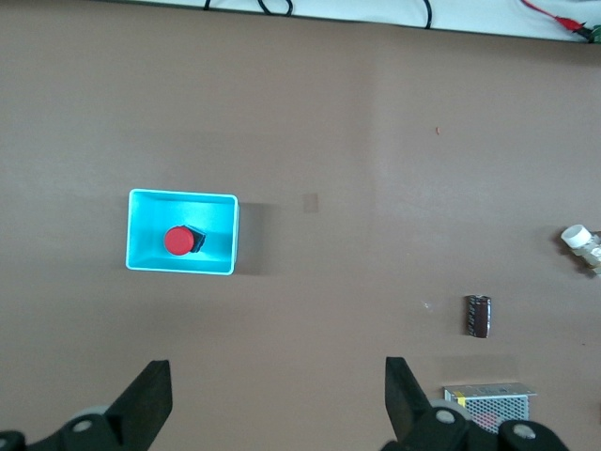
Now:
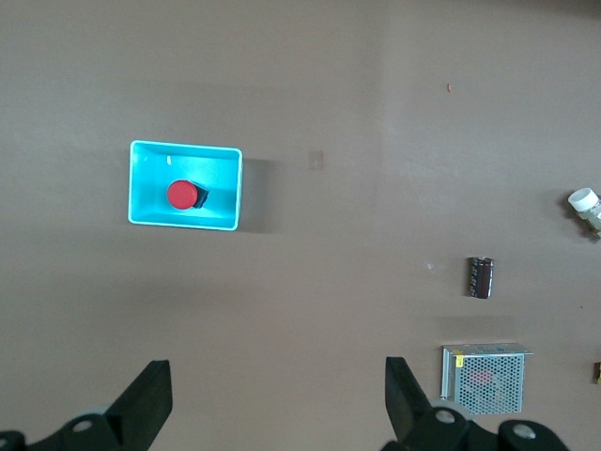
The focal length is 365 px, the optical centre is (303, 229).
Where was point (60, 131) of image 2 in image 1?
[62, 179]
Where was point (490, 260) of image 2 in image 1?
[487, 298]
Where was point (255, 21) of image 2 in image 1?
[250, 73]
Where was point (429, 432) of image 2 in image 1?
on the gripper
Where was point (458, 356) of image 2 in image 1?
[460, 398]
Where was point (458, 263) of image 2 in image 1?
[455, 302]
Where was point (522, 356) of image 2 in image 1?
[526, 397]
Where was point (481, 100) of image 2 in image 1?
[469, 141]
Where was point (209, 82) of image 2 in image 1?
[207, 130]
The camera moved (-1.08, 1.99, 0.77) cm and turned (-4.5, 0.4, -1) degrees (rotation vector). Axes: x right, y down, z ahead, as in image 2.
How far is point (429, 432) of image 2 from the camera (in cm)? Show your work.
Same point in image 1: it moves with the camera, so can't triangulate
Depth by eye ~ 9.8 cm
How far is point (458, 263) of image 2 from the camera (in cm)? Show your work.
Same point in image 1: (455, 302)
Lens distortion: small
With the camera's turn undone = (455, 302) rotated by (4.5, -0.4, 1) degrees = (449, 275)
Parallax in y = 275 - 263 = 12 px
Pixels from centre = 275 - 229 = 46 px
Depth = (focal length * move down - pixels from centre * move ahead) / parallax = (365 * 1.99 - 46 * 0.77) / 12 = (726.35 - 35.42) / 12 = 690.93 / 12 = 57.6 cm
